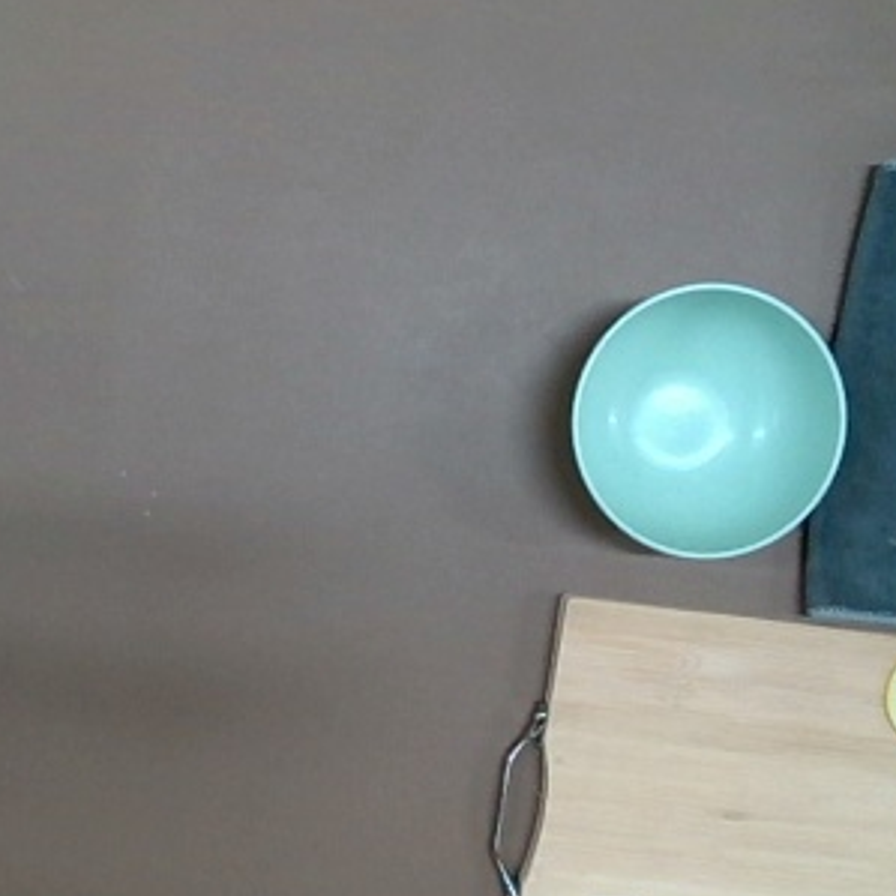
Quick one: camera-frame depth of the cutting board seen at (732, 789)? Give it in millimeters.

619 millimeters

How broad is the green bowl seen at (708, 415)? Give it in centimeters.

13.1 centimeters

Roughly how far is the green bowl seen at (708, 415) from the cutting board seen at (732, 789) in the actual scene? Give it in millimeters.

201 millimeters

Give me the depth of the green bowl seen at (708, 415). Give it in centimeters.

60.1 centimeters

